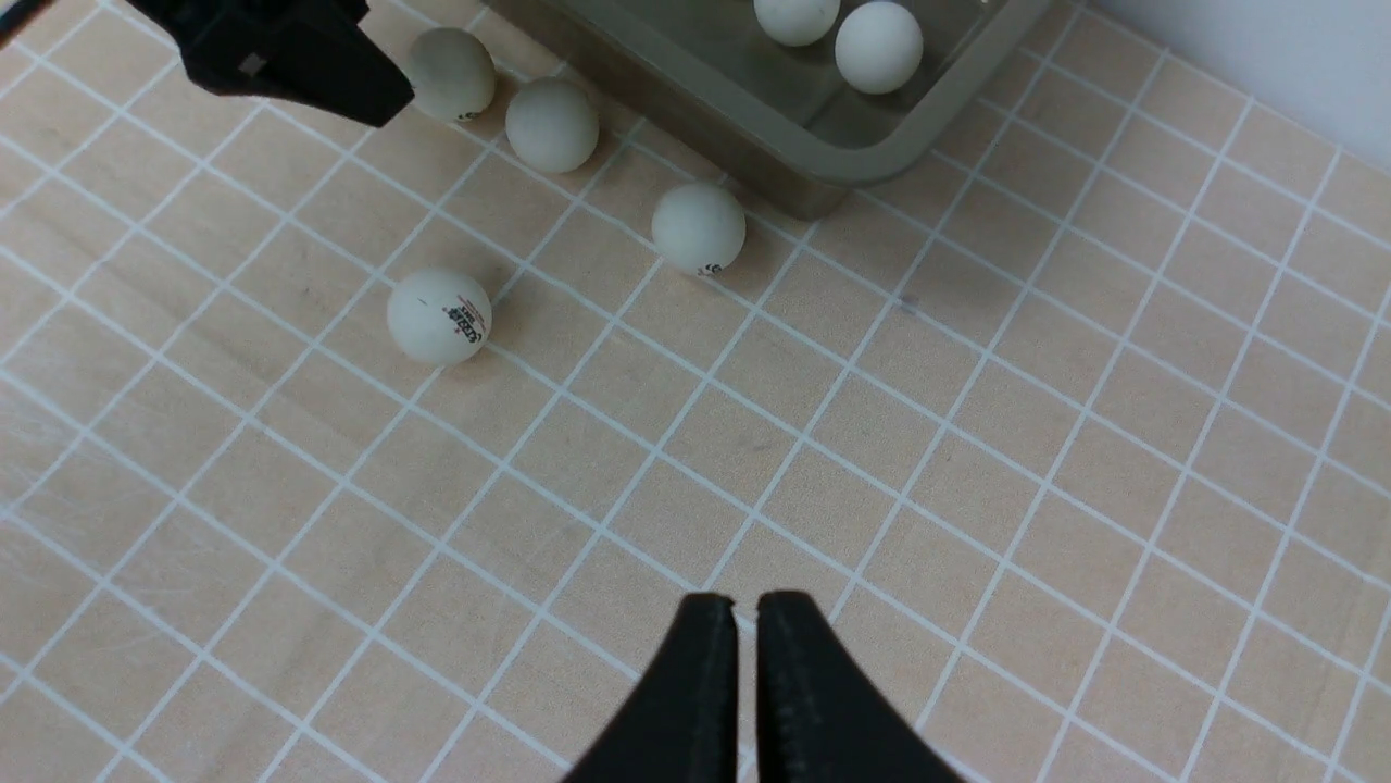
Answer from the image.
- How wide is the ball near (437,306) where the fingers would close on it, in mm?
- 39 mm
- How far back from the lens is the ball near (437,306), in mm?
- 379 mm
